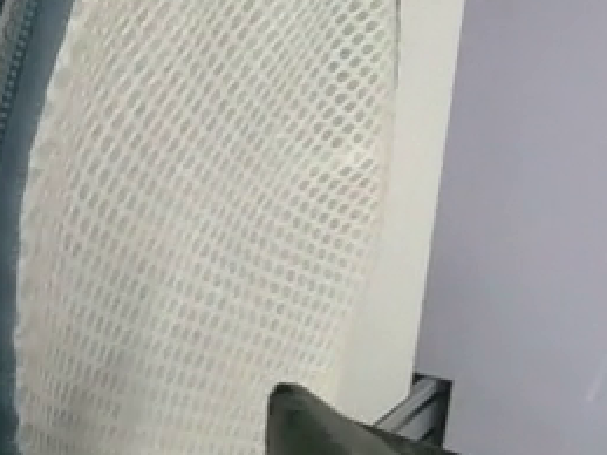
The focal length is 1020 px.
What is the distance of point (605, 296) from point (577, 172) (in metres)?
0.083

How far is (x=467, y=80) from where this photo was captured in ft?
2.339

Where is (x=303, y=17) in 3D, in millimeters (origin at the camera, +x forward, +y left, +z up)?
(188, 1, 37)

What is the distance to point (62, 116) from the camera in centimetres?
12.3

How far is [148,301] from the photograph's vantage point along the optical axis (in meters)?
0.155

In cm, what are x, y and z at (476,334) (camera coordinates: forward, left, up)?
(74.9, -11.7, -7.6)

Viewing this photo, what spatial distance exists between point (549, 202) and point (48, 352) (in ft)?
1.995

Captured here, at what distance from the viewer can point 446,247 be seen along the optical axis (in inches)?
29.24

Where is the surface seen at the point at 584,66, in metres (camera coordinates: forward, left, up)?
(0.684, -0.168, 0.098)

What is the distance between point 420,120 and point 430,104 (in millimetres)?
13

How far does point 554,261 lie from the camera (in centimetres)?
71.5

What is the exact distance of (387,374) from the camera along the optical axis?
0.668 m

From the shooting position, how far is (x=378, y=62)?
22.2 cm

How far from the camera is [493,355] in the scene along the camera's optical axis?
74.6cm

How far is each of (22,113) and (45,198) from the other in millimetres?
12

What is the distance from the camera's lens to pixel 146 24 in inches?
5.44

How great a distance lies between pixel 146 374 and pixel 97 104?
0.047 m
